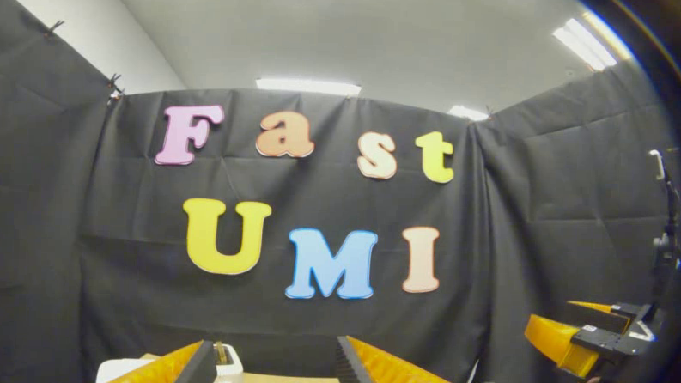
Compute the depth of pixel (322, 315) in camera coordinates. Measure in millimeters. 1024 millimeters
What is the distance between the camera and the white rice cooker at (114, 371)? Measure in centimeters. 39.0 centimeters
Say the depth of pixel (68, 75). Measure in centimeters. 68.3 centimeters
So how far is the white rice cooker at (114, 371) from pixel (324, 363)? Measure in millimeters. 842 millimeters
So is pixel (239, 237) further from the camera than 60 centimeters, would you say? yep
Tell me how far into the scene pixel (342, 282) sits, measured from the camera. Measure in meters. 1.084 meters
